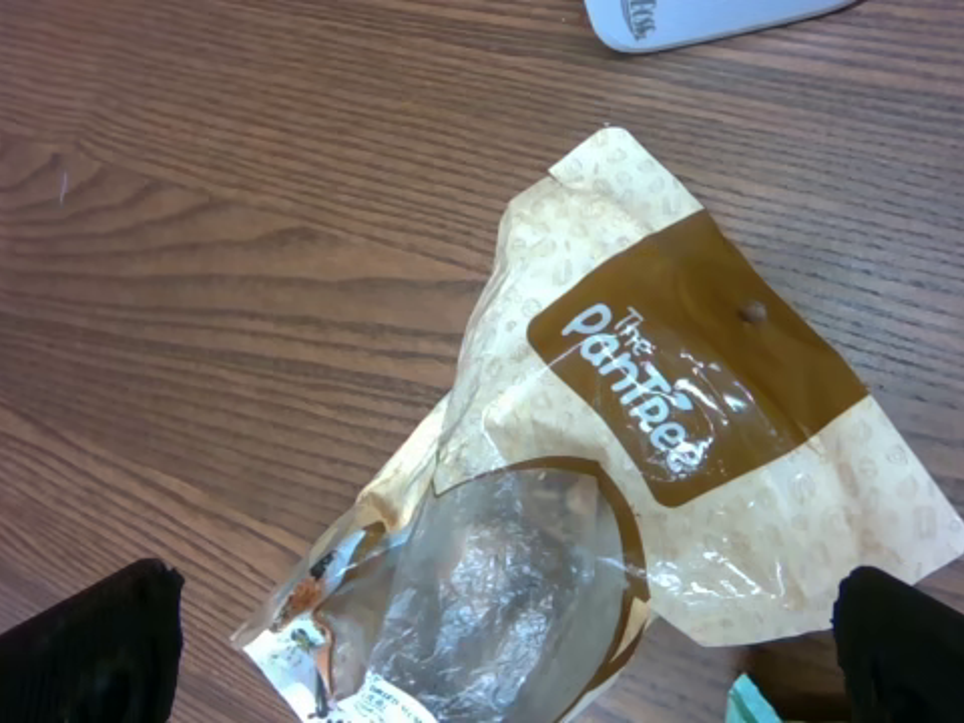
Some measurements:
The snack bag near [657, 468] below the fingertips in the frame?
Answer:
no
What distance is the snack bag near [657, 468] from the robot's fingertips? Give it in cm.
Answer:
8.6cm
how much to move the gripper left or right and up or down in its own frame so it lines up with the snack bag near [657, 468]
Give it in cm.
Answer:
right: 3.5cm and down: 2.8cm
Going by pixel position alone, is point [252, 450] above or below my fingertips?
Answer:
above
